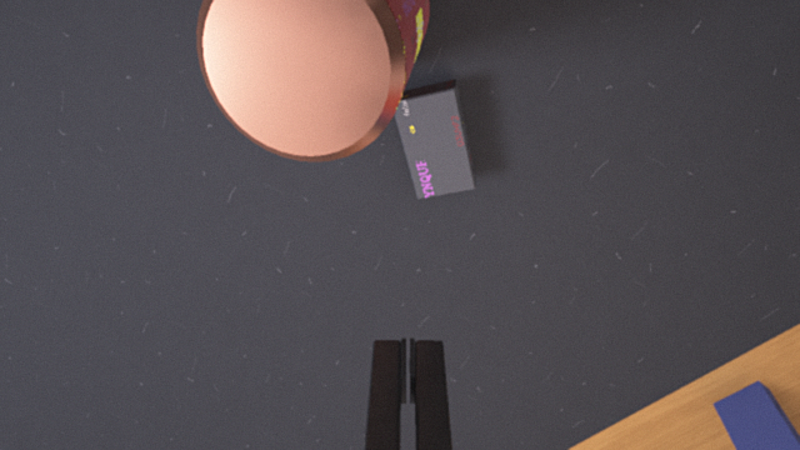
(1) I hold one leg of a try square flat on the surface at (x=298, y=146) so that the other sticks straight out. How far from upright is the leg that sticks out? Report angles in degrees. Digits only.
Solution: 0
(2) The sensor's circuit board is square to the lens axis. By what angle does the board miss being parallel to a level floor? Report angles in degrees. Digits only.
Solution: 33
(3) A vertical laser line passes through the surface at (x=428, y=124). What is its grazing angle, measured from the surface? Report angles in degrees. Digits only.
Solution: 90
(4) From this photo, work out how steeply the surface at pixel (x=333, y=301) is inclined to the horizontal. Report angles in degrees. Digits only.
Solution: 0
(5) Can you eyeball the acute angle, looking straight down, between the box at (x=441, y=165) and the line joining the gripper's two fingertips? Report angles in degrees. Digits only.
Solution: 76
